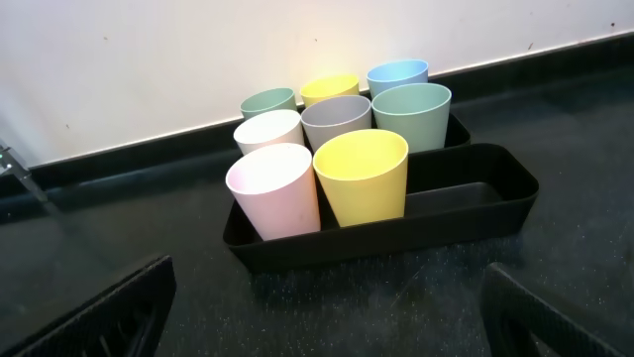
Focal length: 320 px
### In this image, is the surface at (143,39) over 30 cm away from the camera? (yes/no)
yes

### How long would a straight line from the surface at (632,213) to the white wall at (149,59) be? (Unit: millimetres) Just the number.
563

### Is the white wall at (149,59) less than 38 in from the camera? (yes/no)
yes

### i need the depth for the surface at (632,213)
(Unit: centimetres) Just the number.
25.2

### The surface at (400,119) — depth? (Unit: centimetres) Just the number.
31.5

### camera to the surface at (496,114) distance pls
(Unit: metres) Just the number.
0.426

